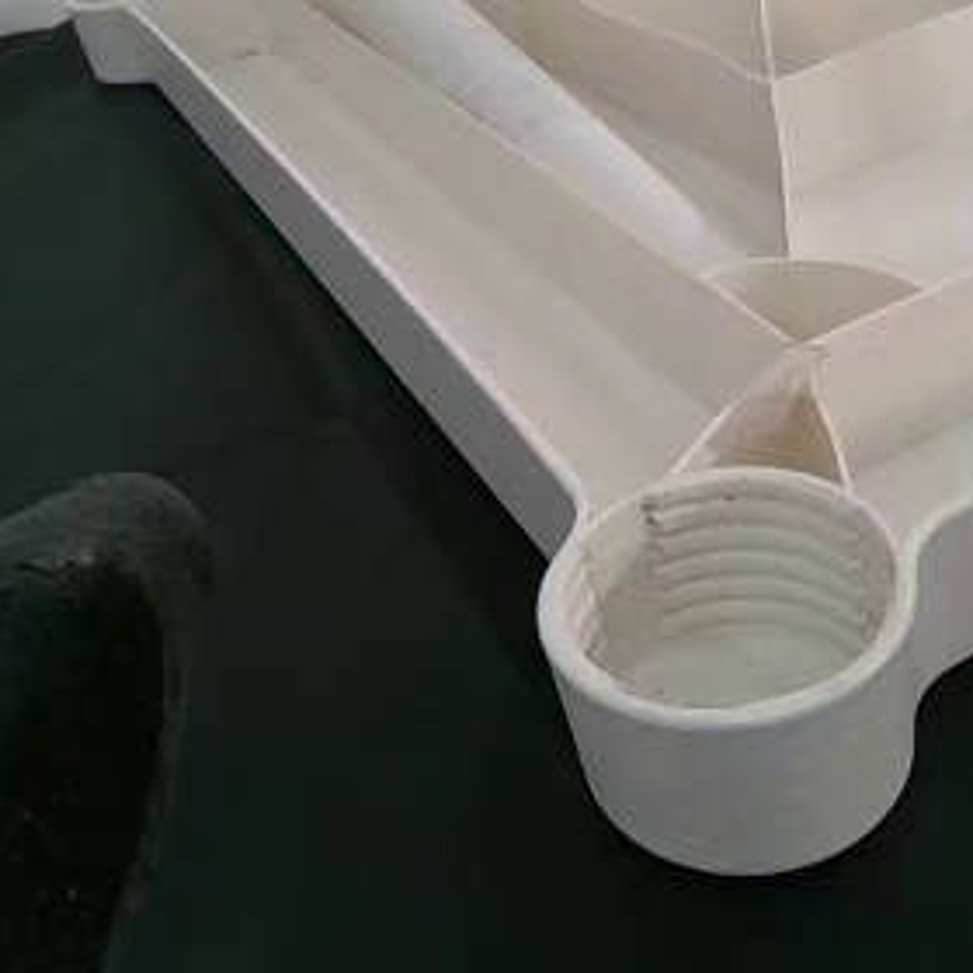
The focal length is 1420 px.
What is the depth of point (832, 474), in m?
0.231
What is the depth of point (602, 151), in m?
0.333
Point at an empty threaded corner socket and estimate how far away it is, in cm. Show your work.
Pixel: (734, 651)
Edge pixels: (721, 470), (735, 873)
Span in pixels = √((735 - 721)² + (873 - 470)²) = 403 px
Actual span ≈ 5.6 cm
Distance = focal length × actual span / span in pixels = 1420 × 5.6 / 403 = 19.7 cm
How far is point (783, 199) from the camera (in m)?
0.346
